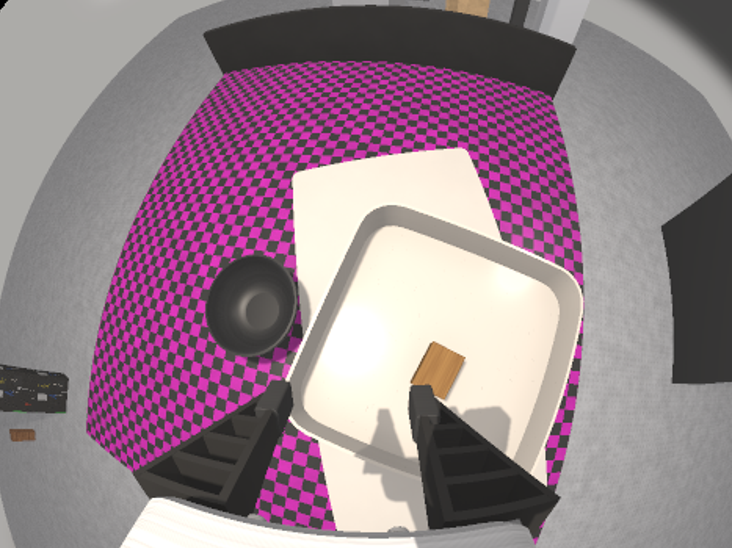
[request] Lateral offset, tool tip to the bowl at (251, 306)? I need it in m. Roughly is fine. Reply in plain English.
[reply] Measured left/right from the fingertips, the bowl at (251, 306) sits 0.16m left.
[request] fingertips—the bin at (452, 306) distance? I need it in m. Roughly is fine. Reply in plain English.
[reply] The gap from the gripper tips to the bin at (452, 306) is around 0.27m.
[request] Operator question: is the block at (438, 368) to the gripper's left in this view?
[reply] no
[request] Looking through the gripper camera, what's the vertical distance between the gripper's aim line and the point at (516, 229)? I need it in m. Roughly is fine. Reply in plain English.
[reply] Seen from the wrist camera, the point at (516, 229) sits off the gripper axis vertically, at 0.07m up.
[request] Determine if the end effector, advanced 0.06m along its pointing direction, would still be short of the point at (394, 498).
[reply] yes
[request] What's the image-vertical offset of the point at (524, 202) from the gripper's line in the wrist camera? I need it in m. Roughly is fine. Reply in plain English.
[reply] On the wrist cam picture, the point at (524, 202) is away from where the fingers aim, vertically, by 0.12m up.
